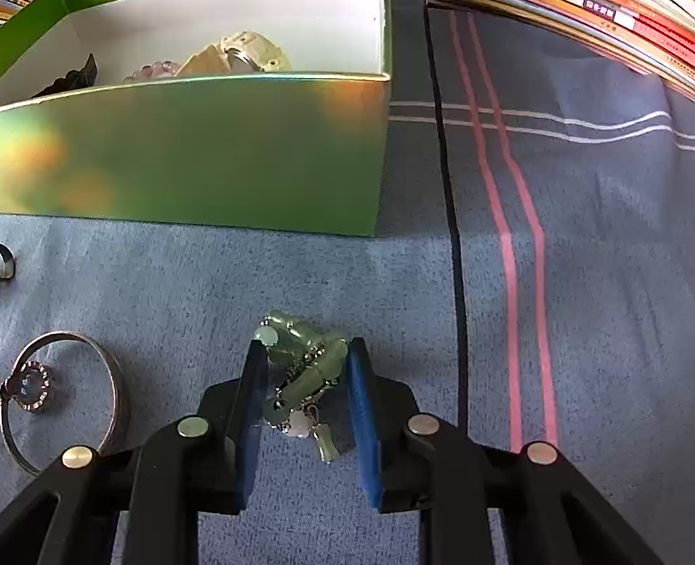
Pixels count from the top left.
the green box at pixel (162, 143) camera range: 115mm
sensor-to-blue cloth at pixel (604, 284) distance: 147mm
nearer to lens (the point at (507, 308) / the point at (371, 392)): the point at (371, 392)
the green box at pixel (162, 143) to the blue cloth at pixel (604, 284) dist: 184mm
